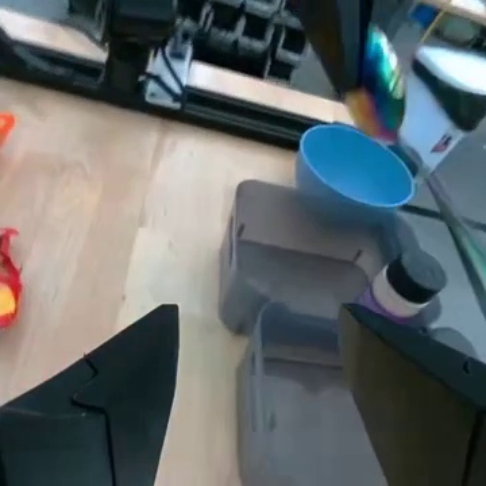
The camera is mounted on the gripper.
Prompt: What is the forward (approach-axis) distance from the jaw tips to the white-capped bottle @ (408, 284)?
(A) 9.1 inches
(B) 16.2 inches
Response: A

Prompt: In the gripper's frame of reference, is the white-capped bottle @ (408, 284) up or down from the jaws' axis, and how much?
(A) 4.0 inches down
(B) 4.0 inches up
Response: A

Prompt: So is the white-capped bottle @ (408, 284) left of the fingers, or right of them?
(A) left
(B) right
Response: B

